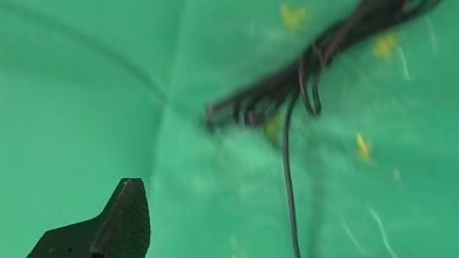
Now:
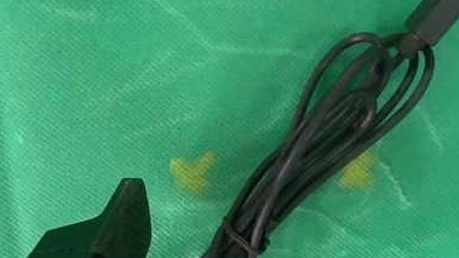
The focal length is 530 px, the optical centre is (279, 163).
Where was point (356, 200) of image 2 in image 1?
[379, 64]
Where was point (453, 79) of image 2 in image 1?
[452, 9]
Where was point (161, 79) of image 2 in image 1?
out of view
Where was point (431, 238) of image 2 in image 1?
[416, 102]
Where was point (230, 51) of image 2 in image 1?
out of view
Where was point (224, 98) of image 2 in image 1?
out of view
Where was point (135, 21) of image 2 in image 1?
out of view
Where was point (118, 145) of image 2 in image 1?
out of view
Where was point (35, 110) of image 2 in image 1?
out of view
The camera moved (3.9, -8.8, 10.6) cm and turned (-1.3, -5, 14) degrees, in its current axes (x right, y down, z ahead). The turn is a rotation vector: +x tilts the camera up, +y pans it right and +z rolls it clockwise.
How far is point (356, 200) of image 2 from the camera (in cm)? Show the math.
Match in image 1: (379, 64)
Lens distortion: small
Corrected for the turn = (379, 64) rotated by (1.3, 5, -14) degrees = (399, 22)
Parallax in y = 22 - 200 = -178 px
Pixels from centre = 22 - 163 = -141 px
Depth = (focal length · move down - pixels from centre · move ahead) / parallax = (530 · (-8.8) - (-141) · 10.6) / (-178) = (-4664 - (-1494.6)) / (-178) = -3169.4 / (-178) = 17.8 cm
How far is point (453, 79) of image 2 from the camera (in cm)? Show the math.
Match in image 1: (452, 9)
Lens distortion: small
Corrected for the turn = (452, 9) rotated by (1.3, 5, -14) degrees = (460, -53)
Parallax in y = -53 - 79 = -132 px
Pixels from centre = -53 - 163 = -216 px
Depth = (focal length · move down - pixels from centre · move ahead) / parallax = (530 · (-8.8) - (-216) · 10.6) / (-132) = (-4664 - (-2289.6)) / (-132) = -2374.4 / (-132) = 18.0 cm
